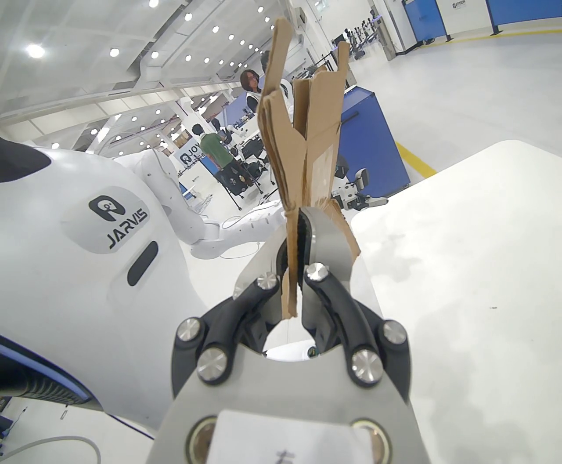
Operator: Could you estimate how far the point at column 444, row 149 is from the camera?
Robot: 185.3 cm
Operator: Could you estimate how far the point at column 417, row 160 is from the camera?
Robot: 196.6 cm
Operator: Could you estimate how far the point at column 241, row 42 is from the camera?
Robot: 555.6 cm
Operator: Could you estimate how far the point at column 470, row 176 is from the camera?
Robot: 64.6 cm
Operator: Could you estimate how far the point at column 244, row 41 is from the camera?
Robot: 555.1 cm
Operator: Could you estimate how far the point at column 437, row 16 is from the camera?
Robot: 389.1 cm
